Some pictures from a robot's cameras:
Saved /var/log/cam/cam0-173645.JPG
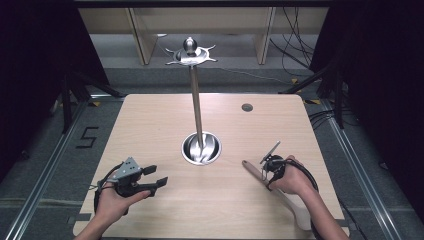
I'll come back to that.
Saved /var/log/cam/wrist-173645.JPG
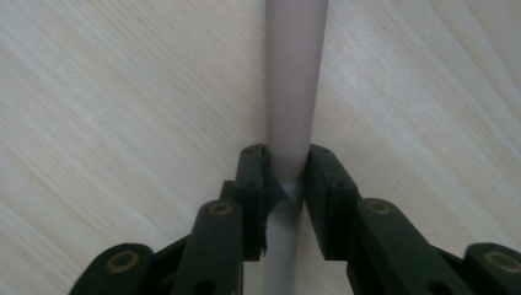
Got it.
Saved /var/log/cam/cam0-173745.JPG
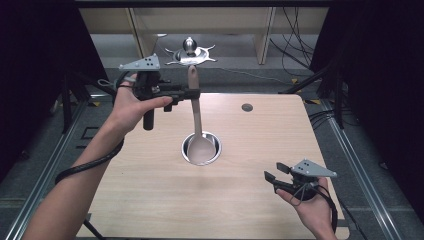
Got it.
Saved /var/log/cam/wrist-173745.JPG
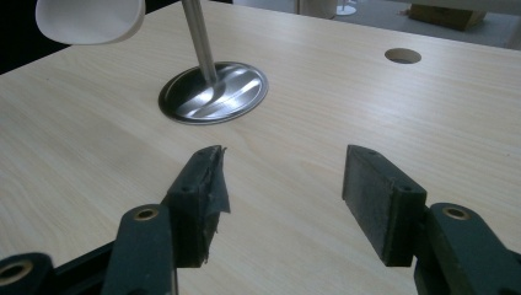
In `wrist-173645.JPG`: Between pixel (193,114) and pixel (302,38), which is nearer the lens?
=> Pixel (302,38).
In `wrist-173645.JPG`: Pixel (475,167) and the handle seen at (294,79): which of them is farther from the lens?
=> Pixel (475,167).
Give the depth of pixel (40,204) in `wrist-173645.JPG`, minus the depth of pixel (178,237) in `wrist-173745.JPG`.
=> 5.6 centimetres.
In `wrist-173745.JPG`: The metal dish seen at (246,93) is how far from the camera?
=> About 34.4 centimetres.
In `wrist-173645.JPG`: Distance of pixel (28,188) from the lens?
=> About 12.6 centimetres.
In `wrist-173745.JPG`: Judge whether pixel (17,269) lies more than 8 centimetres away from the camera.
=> No.
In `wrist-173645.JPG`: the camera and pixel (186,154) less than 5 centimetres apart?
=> No.
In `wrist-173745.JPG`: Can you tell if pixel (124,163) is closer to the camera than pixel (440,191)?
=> No.
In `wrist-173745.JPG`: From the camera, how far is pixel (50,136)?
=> About 33.0 centimetres.
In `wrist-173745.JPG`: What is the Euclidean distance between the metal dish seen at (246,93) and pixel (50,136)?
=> About 25.0 centimetres.
